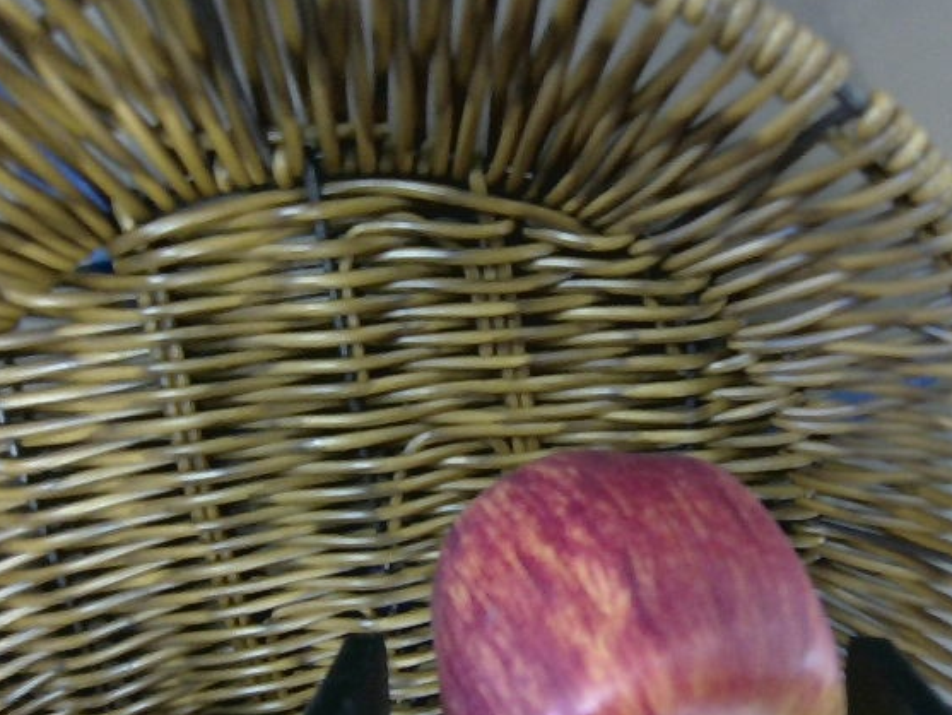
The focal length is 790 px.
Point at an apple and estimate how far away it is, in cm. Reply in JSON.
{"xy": [638, 650], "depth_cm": 10.1}
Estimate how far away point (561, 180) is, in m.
0.137
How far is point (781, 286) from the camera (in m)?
0.144
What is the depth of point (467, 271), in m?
0.146
